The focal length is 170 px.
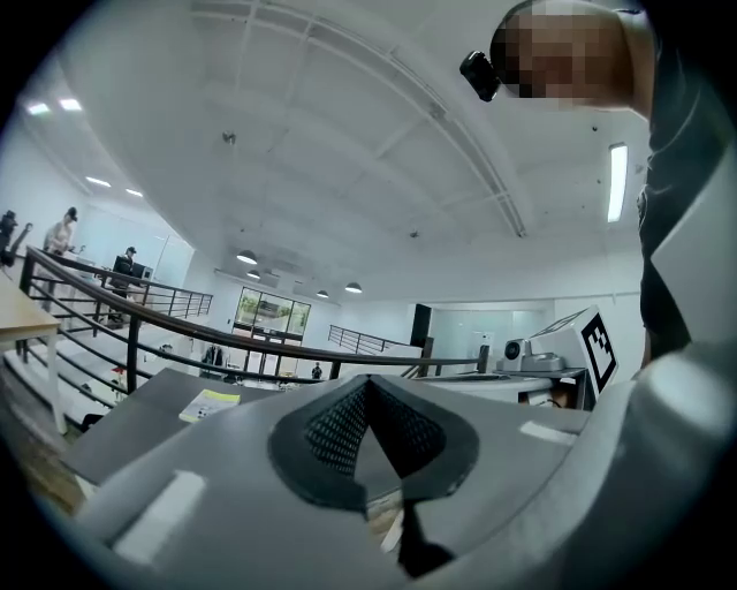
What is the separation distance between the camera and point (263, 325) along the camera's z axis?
7.044 meters

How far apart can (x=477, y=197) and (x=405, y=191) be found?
4.139 ft

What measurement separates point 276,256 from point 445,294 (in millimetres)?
6178

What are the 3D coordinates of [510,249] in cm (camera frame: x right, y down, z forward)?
(291.8, -86.7, 293.3)

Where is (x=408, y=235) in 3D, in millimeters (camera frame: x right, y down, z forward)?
(997, -1408, 4184)

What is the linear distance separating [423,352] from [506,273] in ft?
8.586

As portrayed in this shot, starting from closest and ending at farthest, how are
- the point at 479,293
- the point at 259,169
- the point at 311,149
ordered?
the point at 311,149 → the point at 259,169 → the point at 479,293

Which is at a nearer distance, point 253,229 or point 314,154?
point 314,154

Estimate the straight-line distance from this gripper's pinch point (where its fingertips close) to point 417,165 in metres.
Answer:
3.031

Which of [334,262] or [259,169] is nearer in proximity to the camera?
[259,169]

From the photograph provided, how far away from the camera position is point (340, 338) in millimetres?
7566

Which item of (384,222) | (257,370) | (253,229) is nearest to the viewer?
(384,222)

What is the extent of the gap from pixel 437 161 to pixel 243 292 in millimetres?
8063

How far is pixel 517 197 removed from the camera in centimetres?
192.3

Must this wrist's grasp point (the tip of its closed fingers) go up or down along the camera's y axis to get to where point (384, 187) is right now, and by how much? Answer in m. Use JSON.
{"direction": "up", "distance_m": 1.943}

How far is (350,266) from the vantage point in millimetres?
6534

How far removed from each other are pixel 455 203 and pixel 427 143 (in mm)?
1292

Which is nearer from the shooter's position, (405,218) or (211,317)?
(405,218)

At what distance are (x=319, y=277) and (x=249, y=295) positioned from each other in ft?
10.624

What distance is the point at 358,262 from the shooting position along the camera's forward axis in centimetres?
610.4

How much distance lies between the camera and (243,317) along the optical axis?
655.3 centimetres

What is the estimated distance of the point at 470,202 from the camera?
2.652m

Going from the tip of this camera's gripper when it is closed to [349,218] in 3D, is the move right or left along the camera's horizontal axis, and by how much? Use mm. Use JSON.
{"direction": "left", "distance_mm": 460}

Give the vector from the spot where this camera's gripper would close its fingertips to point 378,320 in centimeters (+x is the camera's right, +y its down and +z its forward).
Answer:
(35.4, 102.4, 620.9)

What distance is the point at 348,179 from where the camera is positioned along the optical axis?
2817mm

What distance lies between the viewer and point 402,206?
3257 mm

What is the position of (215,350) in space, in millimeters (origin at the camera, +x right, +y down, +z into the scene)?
(-6486, 2525, 5784)
